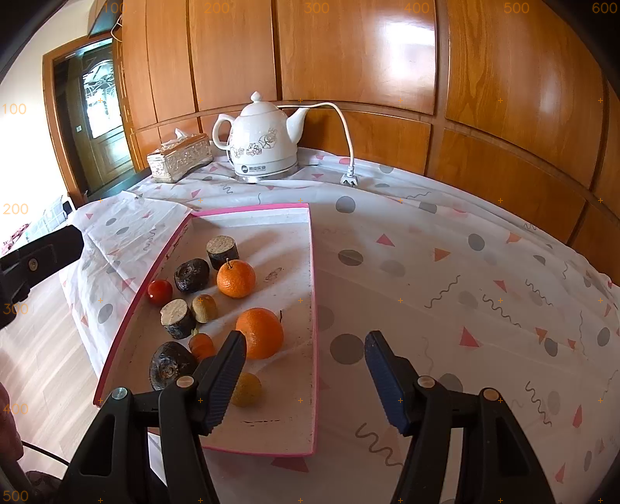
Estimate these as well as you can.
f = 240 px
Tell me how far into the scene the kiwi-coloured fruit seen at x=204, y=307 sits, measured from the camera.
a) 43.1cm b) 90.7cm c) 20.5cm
c
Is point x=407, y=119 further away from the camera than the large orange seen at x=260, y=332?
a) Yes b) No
a
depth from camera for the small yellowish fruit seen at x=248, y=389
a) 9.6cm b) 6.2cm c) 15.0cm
c
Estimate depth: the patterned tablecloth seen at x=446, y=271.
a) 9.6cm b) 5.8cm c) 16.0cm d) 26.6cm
d
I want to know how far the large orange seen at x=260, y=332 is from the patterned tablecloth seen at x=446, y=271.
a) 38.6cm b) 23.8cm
b
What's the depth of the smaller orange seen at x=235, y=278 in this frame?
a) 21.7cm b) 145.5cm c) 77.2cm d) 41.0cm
a
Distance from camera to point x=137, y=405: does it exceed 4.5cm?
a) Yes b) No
a
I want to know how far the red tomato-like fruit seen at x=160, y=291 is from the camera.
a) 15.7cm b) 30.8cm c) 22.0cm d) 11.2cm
c
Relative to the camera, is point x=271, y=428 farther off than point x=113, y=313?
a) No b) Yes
a
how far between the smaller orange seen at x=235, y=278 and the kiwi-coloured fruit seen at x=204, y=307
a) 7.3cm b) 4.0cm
b
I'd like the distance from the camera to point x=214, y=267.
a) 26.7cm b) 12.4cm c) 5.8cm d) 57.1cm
a
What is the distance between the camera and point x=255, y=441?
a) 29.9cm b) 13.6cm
b
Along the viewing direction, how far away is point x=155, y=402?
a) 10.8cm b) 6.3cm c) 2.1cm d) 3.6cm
b
